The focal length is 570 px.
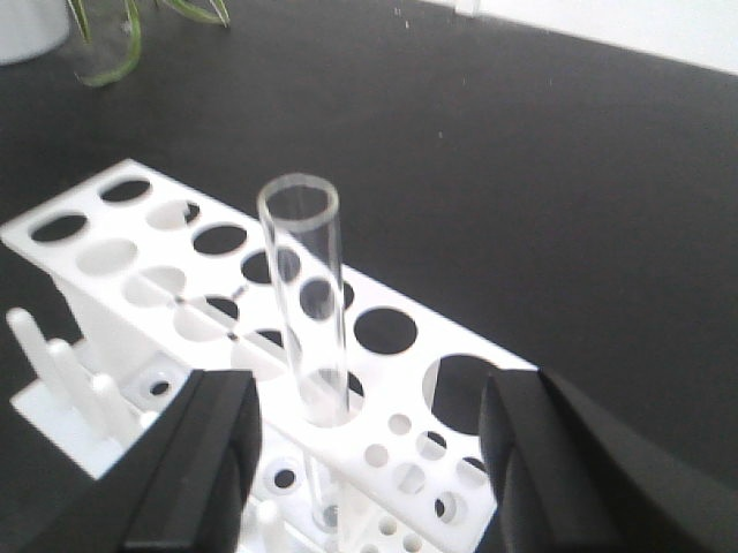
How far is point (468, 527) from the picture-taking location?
165 mm

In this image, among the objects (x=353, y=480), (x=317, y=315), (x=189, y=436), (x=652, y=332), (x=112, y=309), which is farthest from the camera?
(x=652, y=332)

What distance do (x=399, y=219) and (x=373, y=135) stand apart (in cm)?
11.5

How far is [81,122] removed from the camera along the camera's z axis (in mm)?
487

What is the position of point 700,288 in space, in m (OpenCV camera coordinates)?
(0.212, 0.020, 0.368)

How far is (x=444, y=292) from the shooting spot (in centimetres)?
35.9

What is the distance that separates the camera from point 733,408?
0.303 m

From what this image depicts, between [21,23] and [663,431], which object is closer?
[663,431]

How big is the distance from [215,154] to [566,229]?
0.278m

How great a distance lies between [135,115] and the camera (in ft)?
1.635

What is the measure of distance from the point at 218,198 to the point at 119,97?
186mm

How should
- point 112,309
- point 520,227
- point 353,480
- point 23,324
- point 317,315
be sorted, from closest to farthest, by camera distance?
point 317,315 < point 353,480 < point 112,309 < point 23,324 < point 520,227

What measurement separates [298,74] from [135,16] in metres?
0.163

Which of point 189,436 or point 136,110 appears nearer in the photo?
point 189,436

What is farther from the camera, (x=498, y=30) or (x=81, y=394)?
(x=498, y=30)

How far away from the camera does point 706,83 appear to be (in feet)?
1.906

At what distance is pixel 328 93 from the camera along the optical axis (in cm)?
54.4

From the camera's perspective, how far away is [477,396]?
30.3 centimetres

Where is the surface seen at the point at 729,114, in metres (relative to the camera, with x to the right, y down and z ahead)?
(0.336, -0.134, 0.535)

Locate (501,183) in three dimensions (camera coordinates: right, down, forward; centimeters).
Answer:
(10.3, -5.9, 44.7)

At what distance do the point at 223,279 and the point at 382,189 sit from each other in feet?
0.743

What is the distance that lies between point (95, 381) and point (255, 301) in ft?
0.221

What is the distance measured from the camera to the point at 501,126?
51.0 centimetres
